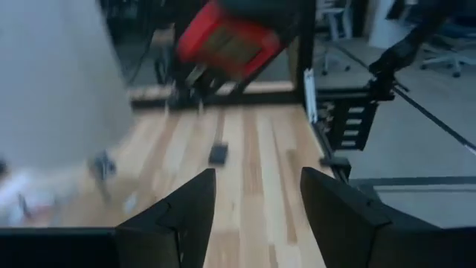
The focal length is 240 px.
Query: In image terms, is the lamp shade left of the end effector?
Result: Yes
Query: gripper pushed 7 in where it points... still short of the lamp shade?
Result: No
